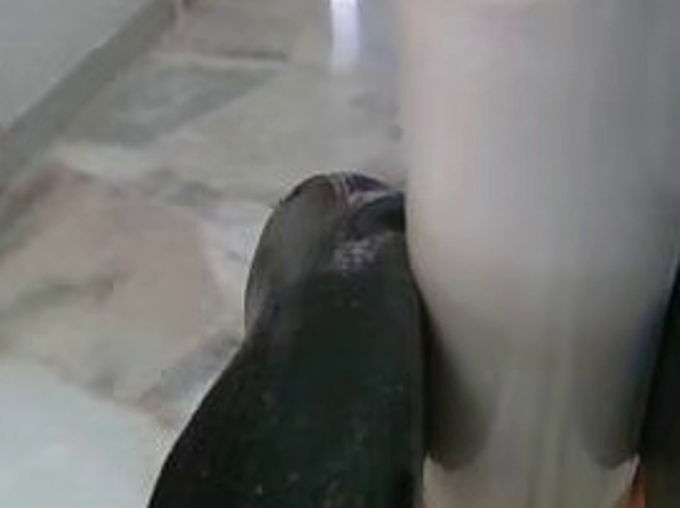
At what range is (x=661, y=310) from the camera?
3.01 inches

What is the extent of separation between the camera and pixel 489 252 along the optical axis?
0.070 m

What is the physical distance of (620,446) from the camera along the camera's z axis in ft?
0.281

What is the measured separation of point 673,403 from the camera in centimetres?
7.7

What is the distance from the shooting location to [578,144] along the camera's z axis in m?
0.062

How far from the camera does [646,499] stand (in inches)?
3.34

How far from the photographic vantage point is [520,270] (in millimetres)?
70

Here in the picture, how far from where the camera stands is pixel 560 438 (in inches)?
3.25

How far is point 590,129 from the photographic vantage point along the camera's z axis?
0.061m
